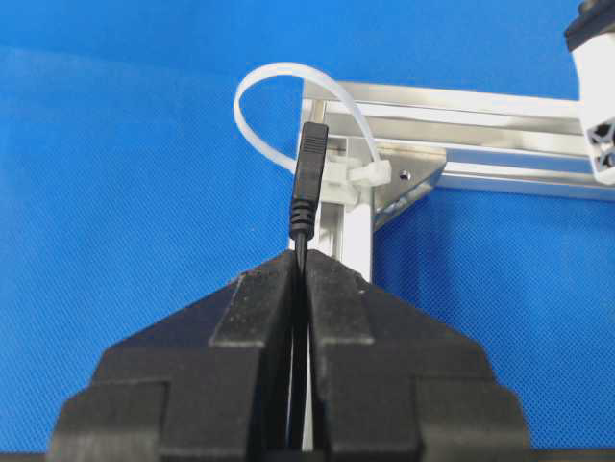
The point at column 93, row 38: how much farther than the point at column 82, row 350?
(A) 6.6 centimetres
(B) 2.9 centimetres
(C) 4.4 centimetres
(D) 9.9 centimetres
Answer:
A
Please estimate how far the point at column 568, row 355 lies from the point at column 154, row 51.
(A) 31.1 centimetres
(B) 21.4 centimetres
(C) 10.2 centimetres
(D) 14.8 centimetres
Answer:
B
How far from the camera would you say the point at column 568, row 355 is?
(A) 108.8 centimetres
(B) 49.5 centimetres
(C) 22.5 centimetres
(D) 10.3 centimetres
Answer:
C
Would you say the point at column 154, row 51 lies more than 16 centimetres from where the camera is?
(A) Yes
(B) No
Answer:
A
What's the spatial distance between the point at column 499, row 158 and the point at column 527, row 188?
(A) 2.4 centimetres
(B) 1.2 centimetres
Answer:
A
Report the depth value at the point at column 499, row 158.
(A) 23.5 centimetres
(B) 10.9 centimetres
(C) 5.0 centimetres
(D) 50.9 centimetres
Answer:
A
